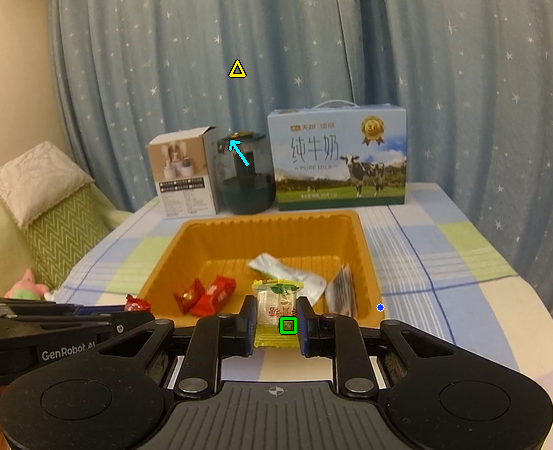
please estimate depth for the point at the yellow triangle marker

0.776 m.

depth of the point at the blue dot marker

0.251 m.

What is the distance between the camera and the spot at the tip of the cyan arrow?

0.545 m.

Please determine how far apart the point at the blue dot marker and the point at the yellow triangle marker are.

0.799 m.

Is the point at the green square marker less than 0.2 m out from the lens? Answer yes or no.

Yes.

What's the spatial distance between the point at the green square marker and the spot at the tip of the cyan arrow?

0.474 m.

